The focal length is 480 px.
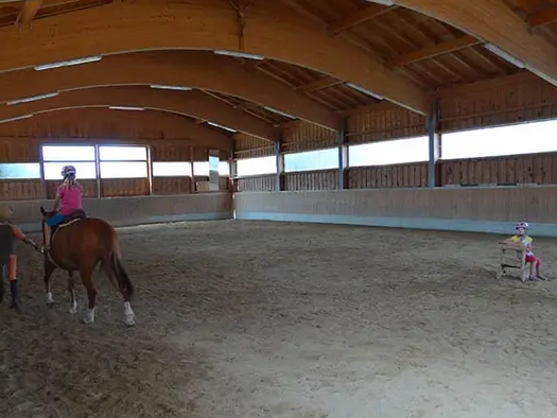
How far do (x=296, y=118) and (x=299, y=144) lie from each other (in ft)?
5.63

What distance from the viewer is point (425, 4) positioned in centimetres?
862

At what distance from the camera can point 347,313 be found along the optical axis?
5.20 m

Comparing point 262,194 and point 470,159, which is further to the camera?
point 262,194

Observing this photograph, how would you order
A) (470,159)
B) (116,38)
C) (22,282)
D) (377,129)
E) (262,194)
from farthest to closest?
(262,194) > (377,129) > (470,159) > (116,38) > (22,282)

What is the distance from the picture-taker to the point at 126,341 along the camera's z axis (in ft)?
14.6

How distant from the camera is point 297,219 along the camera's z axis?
20.2 m

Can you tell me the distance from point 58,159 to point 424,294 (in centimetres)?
1869

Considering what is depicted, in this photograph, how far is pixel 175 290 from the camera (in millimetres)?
6738

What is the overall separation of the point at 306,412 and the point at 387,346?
1400 mm

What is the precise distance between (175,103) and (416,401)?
17517mm

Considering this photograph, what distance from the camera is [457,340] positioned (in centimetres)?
418

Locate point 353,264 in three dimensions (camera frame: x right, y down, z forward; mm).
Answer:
(1342, 993, 8466)

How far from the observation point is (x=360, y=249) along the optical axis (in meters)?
10.5

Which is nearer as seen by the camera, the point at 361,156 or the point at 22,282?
the point at 22,282

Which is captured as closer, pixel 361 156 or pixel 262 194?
pixel 361 156

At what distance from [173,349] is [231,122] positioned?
17452 mm

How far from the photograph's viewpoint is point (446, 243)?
1110cm

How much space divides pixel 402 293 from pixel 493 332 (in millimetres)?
1767

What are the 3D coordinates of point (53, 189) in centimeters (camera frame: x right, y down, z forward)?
(-967, -84, 2044)

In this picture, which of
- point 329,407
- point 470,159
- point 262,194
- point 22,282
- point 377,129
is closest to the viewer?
point 329,407

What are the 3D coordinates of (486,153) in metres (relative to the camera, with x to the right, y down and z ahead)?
(6.19, -1.66, 14.22)

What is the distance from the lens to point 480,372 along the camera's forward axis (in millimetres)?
3427
